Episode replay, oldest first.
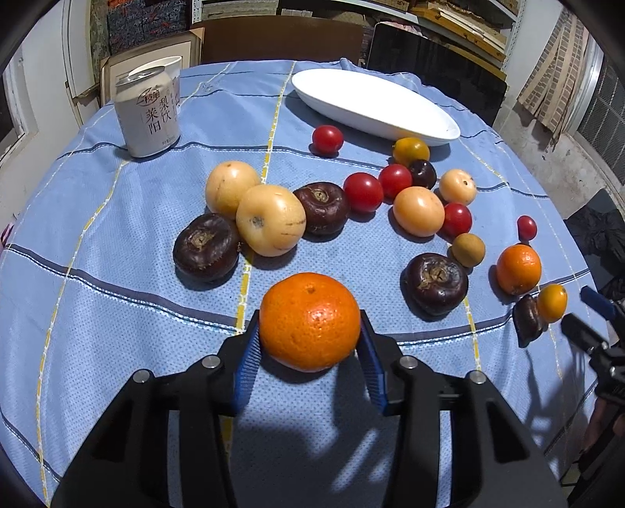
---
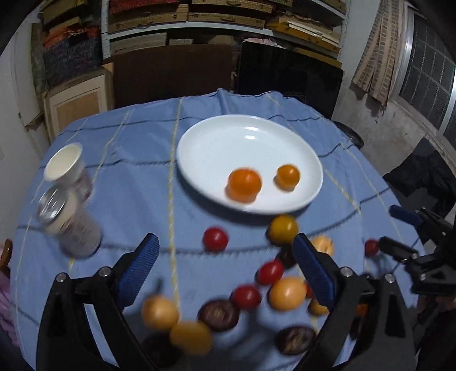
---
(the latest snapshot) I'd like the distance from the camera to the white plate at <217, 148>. about 32.6 cm
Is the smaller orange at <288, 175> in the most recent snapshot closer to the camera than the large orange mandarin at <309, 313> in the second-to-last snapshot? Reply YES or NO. NO
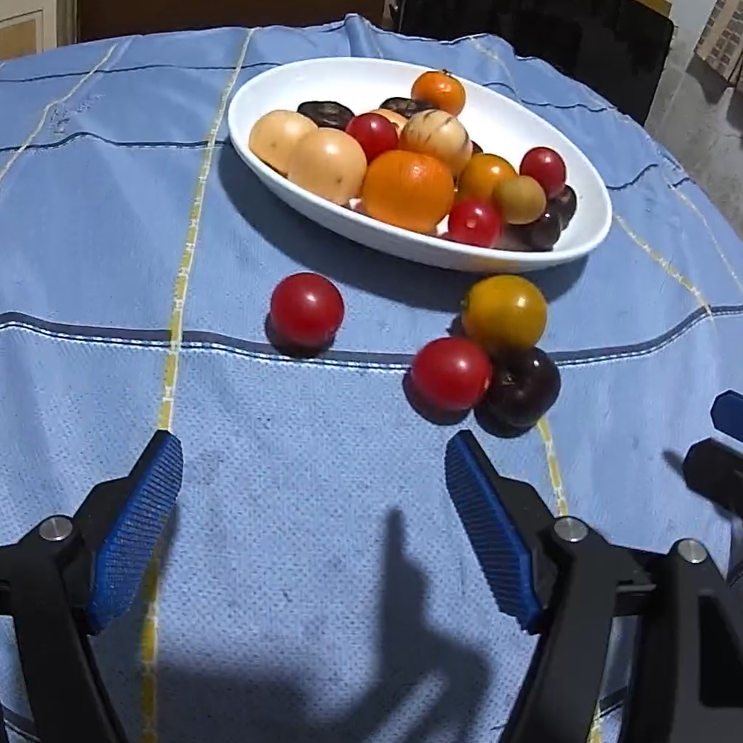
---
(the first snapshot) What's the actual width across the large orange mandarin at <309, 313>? about 4.3 cm
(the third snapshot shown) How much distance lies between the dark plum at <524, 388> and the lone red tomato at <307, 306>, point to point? about 9.0 cm
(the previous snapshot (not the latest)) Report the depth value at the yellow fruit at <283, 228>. about 20.0 cm
